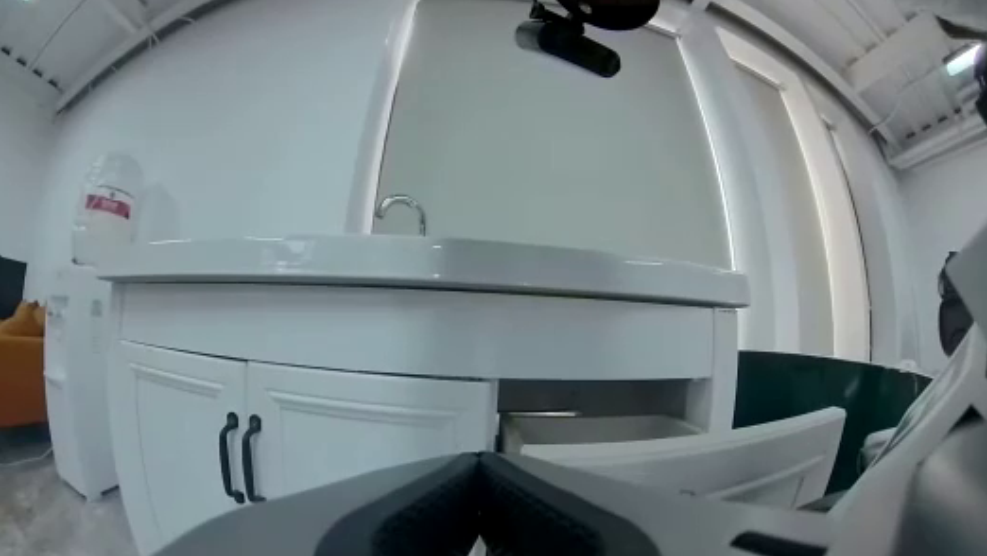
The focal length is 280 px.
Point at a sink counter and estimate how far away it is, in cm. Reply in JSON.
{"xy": [443, 267], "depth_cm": 28.1}
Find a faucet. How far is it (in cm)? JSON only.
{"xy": [401, 199], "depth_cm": 67.9}
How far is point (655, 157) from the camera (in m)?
1.015
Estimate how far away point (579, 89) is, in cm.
102.4
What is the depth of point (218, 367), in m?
0.280
